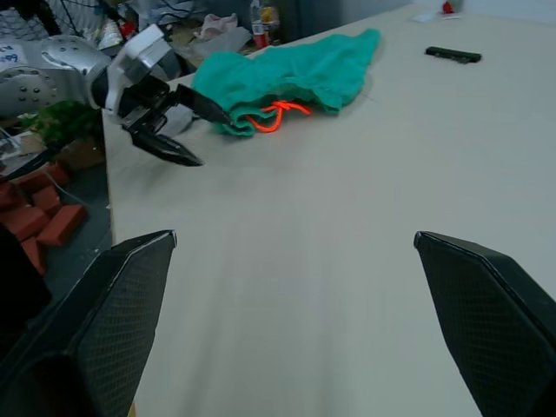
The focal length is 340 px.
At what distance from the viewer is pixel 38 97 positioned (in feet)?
1.16

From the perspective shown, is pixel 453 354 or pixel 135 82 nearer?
pixel 453 354

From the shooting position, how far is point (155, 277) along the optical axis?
8.7 centimetres

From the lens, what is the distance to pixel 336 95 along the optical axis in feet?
1.50

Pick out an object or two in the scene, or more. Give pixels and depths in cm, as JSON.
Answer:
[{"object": "shorts", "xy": [296, 69], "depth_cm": 53.4}]

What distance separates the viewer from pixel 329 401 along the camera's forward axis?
196 mm

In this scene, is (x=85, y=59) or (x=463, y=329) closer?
(x=463, y=329)

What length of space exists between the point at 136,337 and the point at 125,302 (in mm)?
11

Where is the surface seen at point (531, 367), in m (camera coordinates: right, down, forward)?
(0.044, 0.028, 0.058)

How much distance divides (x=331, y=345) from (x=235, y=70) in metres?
0.45

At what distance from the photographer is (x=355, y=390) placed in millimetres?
196

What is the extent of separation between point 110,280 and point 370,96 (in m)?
0.48

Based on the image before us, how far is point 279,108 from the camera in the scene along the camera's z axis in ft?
1.51

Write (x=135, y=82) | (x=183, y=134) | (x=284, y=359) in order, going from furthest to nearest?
(x=183, y=134) > (x=135, y=82) > (x=284, y=359)

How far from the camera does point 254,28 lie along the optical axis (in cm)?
95.4

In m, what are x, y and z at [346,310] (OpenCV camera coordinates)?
(0.049, 0.073, 0.236)

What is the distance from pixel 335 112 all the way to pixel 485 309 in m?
0.42

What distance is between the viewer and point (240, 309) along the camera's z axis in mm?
257
